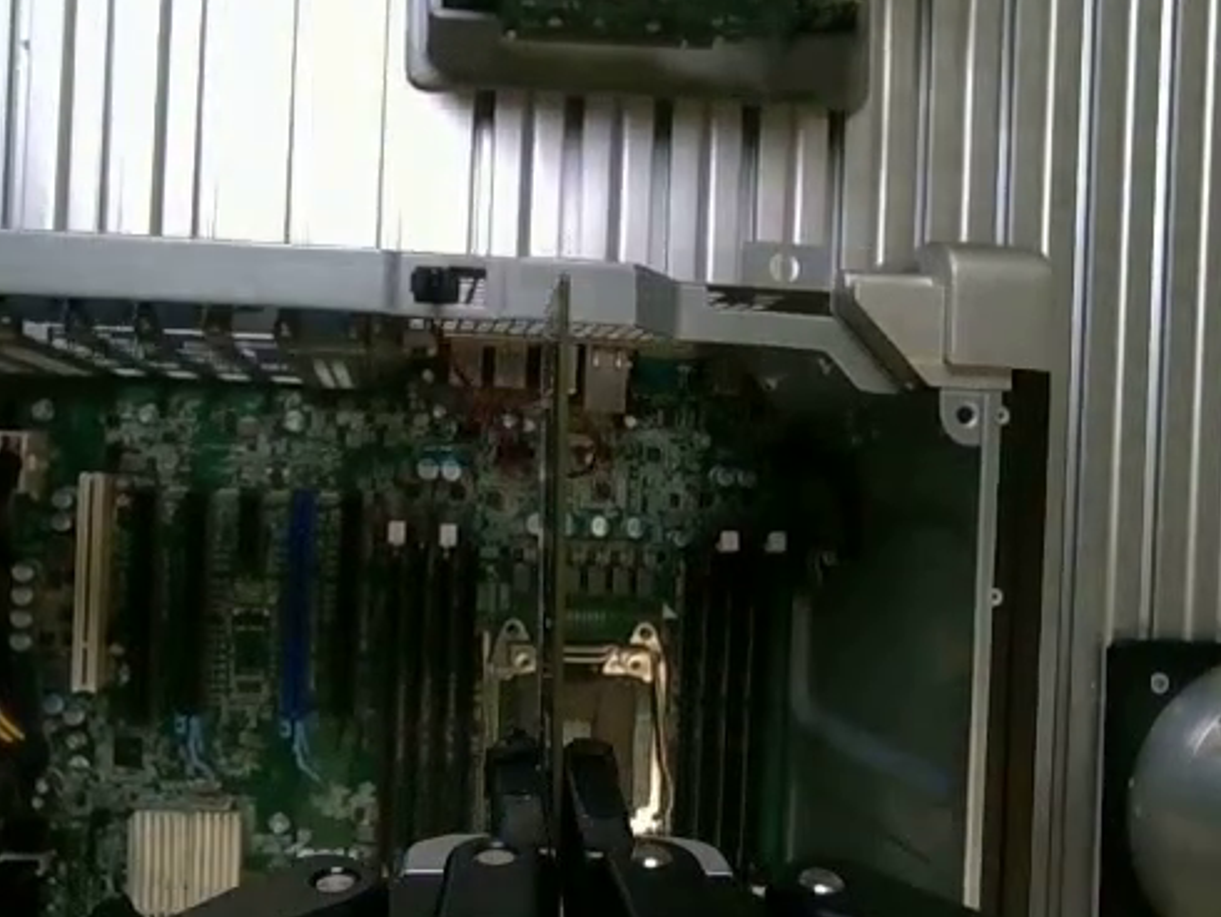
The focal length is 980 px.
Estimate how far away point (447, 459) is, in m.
0.402
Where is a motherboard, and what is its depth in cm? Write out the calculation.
Pixel: (277, 619)
Edge pixels: (8, 680), (766, 518)
Size in the image = sqrt((766 - 8)^2 + (680 - 518)^2) = 775 px
True size: about 31.6 cm
Distance from the camera = focal length * true size / size in the image = 980 * 31.6 / 775 = 40.0 cm
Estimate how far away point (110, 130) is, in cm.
40.8
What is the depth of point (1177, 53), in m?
0.457
